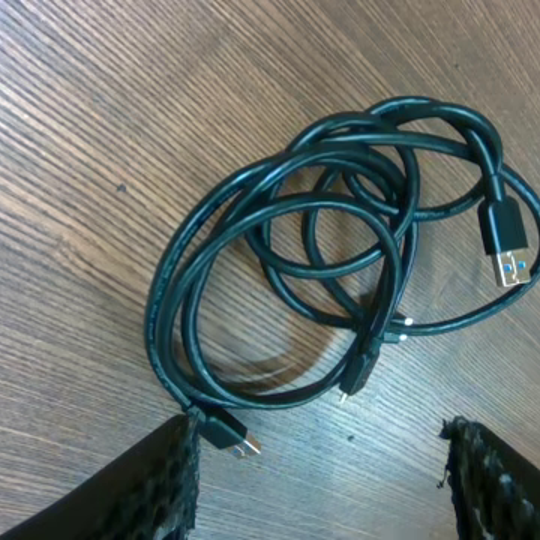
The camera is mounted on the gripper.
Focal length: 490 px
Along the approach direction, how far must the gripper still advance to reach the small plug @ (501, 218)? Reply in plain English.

Counting only the direction the gripper points, the small plug @ (501, 218) is ahead of the jaw tips by 9.4cm.

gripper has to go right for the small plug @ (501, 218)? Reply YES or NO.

YES.

